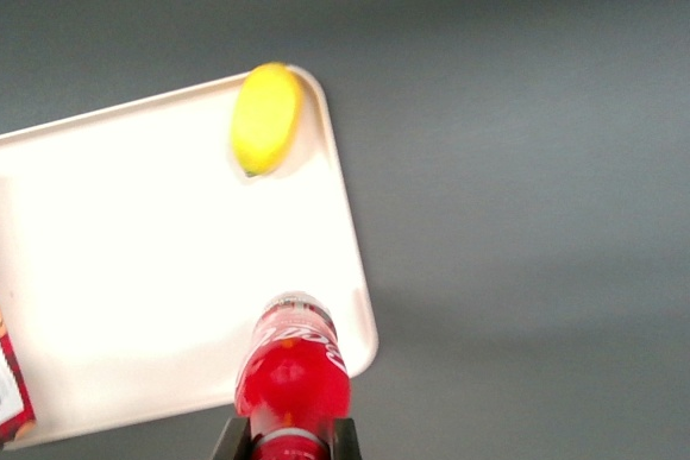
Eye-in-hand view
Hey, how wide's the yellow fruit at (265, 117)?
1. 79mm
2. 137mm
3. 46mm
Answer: 3
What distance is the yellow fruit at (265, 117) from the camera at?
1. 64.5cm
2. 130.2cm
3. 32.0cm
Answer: 3
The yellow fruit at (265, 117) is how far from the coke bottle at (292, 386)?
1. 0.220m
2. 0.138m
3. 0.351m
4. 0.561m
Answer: 1
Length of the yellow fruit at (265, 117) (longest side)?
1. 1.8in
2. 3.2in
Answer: 2
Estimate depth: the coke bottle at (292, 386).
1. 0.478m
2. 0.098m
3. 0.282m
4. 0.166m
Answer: 4
